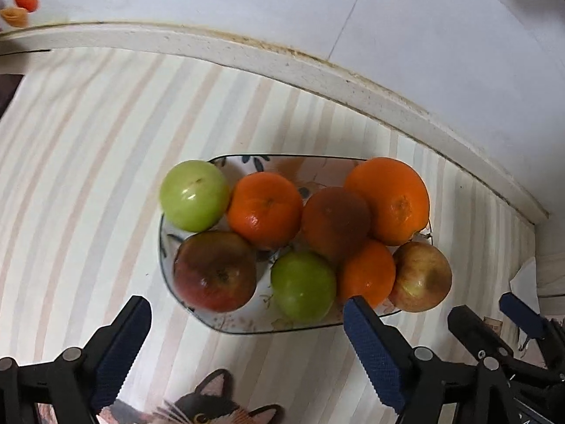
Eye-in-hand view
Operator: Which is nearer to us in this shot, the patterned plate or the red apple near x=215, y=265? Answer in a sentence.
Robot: Between the patterned plate and the red apple near x=215, y=265, the one closer to the camera is the red apple.
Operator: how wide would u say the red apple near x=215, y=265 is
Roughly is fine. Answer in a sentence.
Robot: The red apple near x=215, y=265 has a width of 2 inches.
